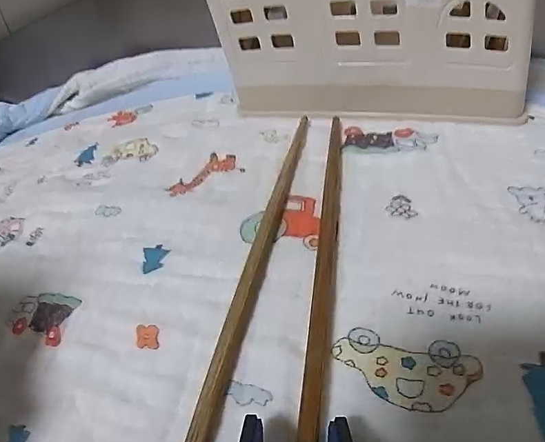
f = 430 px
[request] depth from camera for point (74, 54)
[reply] 15.9 in
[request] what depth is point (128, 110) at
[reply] 14.1 in
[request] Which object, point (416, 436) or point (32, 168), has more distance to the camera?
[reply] point (32, 168)
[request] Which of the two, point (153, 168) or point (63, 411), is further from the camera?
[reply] point (153, 168)
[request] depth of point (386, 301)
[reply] 5.9 in
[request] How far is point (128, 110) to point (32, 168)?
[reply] 3.8 in
